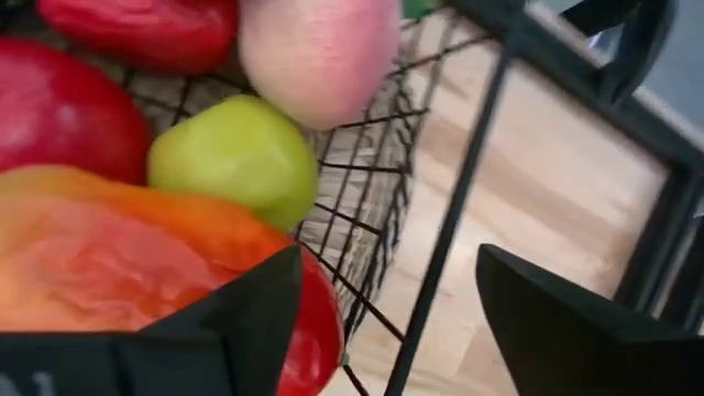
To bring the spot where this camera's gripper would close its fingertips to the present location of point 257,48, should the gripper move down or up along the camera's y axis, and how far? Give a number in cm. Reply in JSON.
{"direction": "up", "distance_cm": 7.6}

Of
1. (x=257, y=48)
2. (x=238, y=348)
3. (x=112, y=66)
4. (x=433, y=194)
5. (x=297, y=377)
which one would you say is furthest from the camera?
(x=433, y=194)

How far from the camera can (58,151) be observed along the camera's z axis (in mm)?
125

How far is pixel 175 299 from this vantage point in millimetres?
101

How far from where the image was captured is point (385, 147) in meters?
0.227

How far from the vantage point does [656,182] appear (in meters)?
0.285

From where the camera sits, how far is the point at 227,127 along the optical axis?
14.3 centimetres

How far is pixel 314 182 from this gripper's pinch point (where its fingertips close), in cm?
6.9

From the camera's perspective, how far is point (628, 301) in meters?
0.277

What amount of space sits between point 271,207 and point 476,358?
0.637 feet

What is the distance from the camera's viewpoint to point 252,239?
0.119 metres

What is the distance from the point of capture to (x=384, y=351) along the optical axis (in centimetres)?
23.6

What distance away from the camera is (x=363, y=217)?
22.6 centimetres

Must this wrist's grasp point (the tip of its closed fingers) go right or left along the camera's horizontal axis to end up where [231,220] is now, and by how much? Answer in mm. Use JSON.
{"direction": "left", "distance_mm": 52}

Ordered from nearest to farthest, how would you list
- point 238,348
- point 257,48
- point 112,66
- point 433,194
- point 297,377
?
point 238,348 < point 297,377 < point 257,48 < point 112,66 < point 433,194

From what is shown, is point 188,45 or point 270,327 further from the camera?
point 188,45

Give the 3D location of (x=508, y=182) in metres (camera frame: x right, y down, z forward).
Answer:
(0.108, -0.012, 0.250)

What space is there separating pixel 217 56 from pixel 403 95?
4.59 inches

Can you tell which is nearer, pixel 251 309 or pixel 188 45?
pixel 251 309

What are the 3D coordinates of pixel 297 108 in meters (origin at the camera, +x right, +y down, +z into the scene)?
(-0.024, -0.038, 0.149)

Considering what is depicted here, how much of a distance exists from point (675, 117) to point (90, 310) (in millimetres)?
374

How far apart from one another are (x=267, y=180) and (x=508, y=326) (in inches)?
4.01

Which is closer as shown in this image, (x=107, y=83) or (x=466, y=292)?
(x=107, y=83)

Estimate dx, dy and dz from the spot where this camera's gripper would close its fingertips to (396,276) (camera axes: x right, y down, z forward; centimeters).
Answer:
(1.7, 3.2, 12.5)

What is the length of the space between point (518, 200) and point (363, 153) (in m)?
0.118

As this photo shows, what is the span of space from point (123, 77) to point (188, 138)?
8.0 centimetres

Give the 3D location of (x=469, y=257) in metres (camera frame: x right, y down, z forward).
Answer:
(0.080, 0.040, 0.247)
